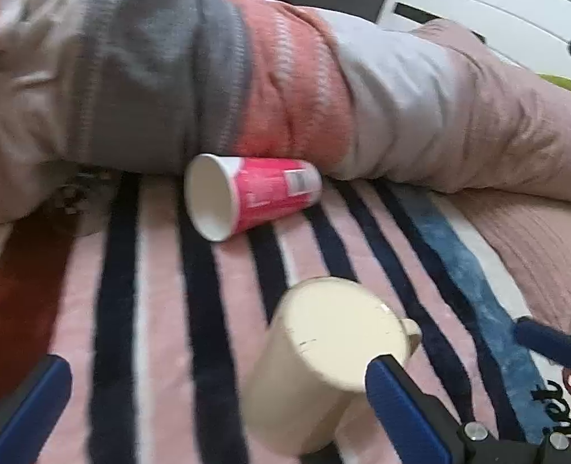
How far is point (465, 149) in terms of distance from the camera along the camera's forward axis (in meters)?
0.408

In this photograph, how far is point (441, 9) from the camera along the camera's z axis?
0.997 m

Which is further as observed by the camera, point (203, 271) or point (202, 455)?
point (203, 271)

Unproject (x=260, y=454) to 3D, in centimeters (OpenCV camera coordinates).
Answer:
(-1.0, 14.4, 19.5)

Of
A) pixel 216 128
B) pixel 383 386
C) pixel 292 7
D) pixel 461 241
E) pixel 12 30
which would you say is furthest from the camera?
pixel 461 241

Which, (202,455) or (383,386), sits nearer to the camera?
(383,386)

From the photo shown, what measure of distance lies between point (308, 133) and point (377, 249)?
14.9 centimetres

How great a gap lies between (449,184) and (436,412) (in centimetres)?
44.3

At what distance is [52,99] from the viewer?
0.222 meters

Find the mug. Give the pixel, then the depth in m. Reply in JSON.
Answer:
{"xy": [318, 366], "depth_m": 0.161}

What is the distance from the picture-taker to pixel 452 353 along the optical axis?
29.9 cm

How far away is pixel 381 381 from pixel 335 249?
0.874ft

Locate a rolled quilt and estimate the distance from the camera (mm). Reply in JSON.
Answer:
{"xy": [107, 69], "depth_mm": 223}

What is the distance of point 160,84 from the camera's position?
25.7 centimetres

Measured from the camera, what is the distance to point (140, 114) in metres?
0.266

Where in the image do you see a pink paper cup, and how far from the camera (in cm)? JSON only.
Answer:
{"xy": [249, 200], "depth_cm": 30.6}

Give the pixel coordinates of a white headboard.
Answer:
(534, 18)

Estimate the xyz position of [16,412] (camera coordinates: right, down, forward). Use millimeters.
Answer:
(-68, 47, 62)

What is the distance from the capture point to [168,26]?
247mm

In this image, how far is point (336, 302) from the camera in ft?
0.651

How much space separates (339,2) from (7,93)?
1.449 metres
